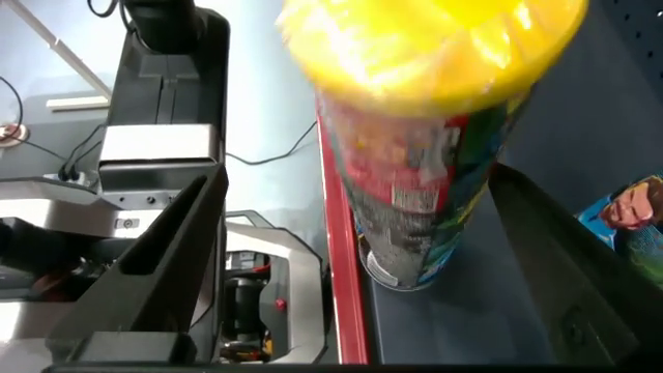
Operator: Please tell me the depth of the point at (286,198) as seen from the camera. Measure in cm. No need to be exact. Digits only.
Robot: 126
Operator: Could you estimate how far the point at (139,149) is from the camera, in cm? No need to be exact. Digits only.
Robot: 42
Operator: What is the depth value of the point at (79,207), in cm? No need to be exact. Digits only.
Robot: 37
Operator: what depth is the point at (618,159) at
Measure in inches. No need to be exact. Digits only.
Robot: 12
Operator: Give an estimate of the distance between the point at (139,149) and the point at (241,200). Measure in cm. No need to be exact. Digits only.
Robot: 87
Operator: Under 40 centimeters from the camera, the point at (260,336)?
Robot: no
